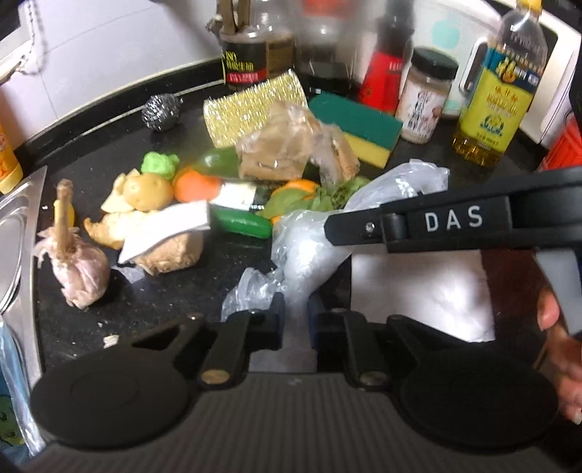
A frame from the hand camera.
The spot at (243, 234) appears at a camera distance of 21.8 centimeters.
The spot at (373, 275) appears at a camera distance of 20.2 centimeters.
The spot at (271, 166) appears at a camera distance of 21.4 centimeters.
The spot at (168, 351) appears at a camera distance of 6.7 centimeters.
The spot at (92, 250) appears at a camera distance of 16.2 centimeters.
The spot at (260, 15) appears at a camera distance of 26.1 centimeters.
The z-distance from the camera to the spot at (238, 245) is 21.2 centimeters.
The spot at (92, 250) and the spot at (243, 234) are 12.5 centimeters apart.
